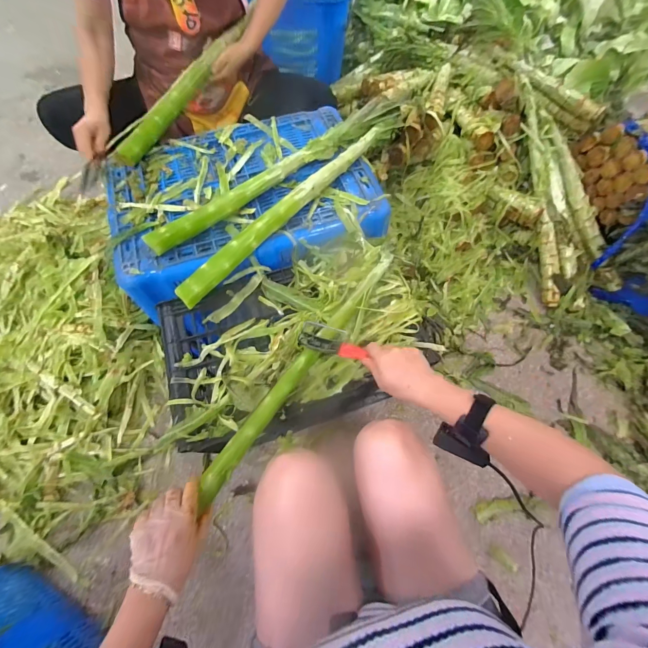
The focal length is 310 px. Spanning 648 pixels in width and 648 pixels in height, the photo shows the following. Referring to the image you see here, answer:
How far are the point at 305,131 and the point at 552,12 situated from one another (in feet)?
4.560

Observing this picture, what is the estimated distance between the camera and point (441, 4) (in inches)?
50.02

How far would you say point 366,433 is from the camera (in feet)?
1.512

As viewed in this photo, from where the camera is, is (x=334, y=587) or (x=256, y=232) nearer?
(x=334, y=587)

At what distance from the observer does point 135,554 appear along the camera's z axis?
0.370m

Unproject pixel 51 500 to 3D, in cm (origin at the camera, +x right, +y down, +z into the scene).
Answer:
(-64.3, 41.7, 72.4)

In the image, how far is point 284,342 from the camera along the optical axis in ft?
1.898

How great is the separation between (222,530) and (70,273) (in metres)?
0.763

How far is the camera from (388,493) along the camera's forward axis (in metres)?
0.423

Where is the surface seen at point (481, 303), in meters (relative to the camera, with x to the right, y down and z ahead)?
(0.499, -0.065, 0.970)

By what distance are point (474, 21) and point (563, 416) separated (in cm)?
119.1

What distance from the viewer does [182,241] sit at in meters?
0.609

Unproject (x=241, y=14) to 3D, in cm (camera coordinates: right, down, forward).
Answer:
(-20.8, -77.9, 77.2)

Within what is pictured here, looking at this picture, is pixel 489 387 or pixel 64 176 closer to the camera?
pixel 489 387

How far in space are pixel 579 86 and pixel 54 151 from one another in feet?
6.489

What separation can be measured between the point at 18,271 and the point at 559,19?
2177 millimetres

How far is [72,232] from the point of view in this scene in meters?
0.867

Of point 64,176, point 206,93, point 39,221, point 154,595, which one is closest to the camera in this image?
point 154,595

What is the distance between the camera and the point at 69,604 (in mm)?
654

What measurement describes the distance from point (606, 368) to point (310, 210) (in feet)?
3.064

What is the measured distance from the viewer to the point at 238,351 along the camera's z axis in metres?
0.572

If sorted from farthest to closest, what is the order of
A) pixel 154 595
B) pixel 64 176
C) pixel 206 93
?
pixel 64 176 → pixel 206 93 → pixel 154 595

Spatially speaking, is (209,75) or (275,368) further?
(209,75)
